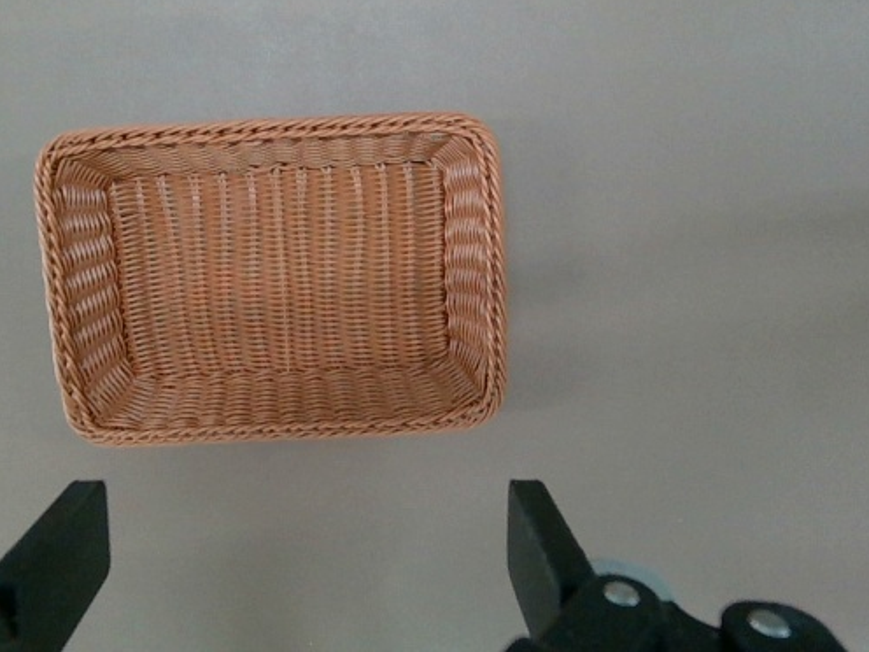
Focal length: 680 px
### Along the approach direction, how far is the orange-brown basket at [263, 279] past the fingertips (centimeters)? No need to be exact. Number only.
40

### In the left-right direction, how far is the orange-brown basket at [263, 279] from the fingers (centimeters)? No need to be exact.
left 6

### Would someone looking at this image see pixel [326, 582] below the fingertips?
yes

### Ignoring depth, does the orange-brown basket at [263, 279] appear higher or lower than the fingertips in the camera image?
higher

